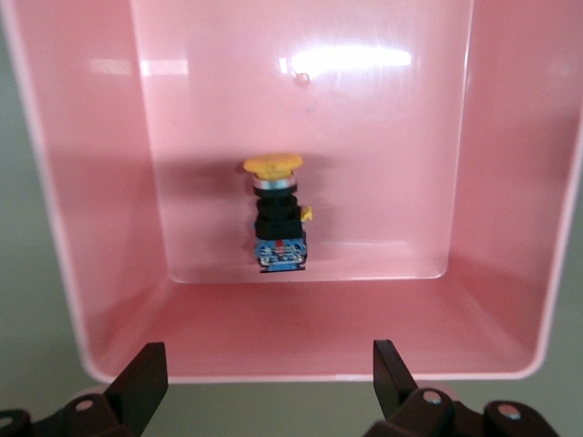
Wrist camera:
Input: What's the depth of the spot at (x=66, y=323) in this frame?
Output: 0.295 meters
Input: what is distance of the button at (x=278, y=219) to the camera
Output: 0.243 meters
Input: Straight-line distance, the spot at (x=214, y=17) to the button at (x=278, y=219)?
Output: 0.137 meters
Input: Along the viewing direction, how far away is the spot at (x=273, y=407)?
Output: 0.316 meters
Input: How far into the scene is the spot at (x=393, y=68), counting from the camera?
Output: 0.231 meters
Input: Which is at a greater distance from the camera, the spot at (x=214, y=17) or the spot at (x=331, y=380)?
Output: The spot at (x=214, y=17)
